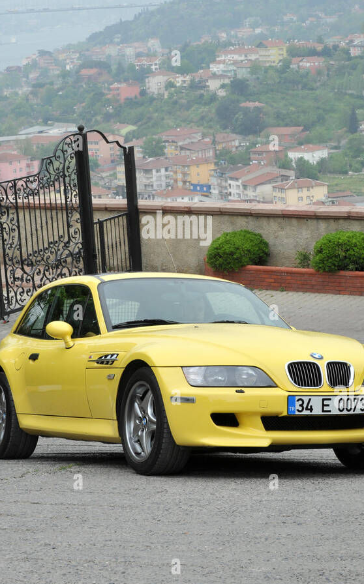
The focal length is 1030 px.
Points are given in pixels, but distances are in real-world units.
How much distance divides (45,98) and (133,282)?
188ft

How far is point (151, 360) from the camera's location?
268 inches

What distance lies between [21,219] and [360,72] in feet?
108

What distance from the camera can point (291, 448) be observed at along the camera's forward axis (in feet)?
22.4

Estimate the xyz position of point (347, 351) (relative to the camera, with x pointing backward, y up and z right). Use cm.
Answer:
(-711, -41, 113)

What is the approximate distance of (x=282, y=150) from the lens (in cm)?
4366

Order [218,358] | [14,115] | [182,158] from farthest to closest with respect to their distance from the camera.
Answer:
1. [14,115]
2. [182,158]
3. [218,358]

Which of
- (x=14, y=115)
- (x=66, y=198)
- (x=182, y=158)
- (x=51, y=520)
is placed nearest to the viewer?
(x=51, y=520)

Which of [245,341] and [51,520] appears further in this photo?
[245,341]

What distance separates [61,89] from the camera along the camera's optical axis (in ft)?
211

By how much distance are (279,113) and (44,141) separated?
40.5 feet

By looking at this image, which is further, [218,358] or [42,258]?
[42,258]

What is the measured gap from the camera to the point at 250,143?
47102 millimetres

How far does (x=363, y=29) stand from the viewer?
66.5 m

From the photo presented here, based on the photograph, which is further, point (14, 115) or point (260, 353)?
point (14, 115)

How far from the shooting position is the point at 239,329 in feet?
24.6

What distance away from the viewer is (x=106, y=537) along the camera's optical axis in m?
5.24

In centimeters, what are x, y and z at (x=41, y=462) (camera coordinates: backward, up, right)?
(-832, -136, -113)

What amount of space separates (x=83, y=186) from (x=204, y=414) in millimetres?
12220

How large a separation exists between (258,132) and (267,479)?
44.1 meters

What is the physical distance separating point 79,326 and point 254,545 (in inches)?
136

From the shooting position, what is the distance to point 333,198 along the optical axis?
26081 millimetres

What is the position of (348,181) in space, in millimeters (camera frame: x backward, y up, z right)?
(-36421, 3903, 5859)
